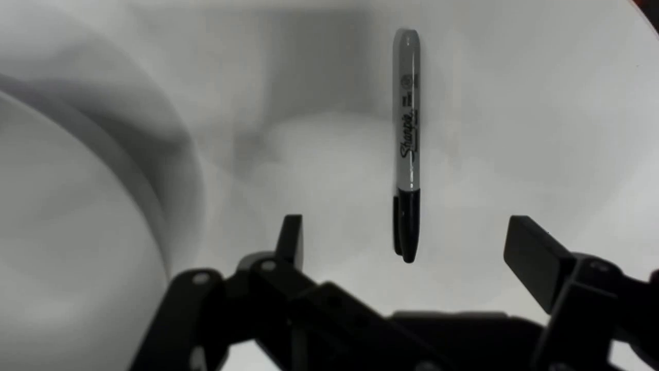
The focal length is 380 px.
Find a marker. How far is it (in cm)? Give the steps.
Pixel: (409, 128)
Edge pixels: (405, 262), (406, 29)
Apparent size = √((406 − 405)² + (262 − 29)²) = 233 px
True size ≈ 13.4 cm
Depth = focal length × true size ÷ apparent size = 380 × 13.4 ÷ 233 = 21.9 cm
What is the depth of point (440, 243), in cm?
24.9
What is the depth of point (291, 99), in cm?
20.0
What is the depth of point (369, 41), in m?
0.19
